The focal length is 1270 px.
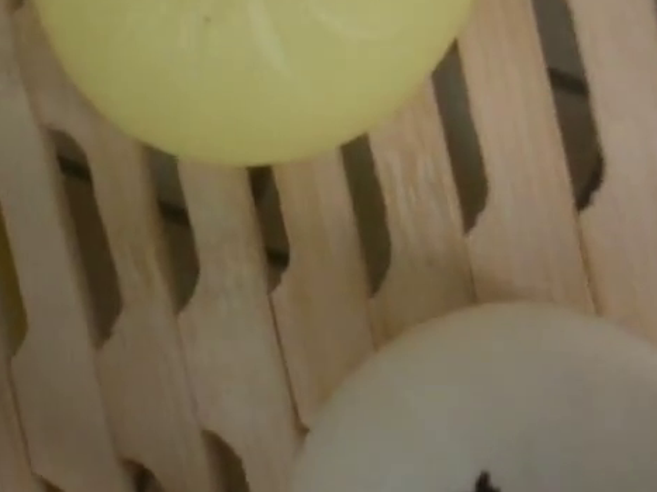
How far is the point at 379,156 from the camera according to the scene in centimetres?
18.1

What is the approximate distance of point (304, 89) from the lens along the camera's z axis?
0.496 feet

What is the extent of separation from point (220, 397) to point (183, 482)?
0.01 metres

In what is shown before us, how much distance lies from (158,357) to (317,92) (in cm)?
5.5

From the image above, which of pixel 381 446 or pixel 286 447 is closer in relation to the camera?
pixel 381 446

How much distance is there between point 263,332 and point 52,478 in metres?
0.04

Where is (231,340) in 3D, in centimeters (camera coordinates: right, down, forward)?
(-1.4, 1.4, 18.6)

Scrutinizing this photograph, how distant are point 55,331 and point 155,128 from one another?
4.7 centimetres

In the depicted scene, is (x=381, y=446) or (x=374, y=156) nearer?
(x=381, y=446)

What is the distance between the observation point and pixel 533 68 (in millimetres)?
177

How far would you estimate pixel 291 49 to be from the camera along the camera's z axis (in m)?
0.15

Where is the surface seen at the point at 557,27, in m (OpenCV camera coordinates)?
(0.030, -0.029, 0.177)

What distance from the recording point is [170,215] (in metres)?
0.19

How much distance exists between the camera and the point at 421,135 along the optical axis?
7.09 inches

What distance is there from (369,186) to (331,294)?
16 mm

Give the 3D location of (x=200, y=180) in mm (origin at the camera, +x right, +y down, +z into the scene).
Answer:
(-19, -10, 185)

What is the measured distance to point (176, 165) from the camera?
7.39 inches

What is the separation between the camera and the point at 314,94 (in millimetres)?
152

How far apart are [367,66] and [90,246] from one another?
6.1 centimetres

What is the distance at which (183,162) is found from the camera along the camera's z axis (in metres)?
0.18

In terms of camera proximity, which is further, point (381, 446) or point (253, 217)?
point (253, 217)
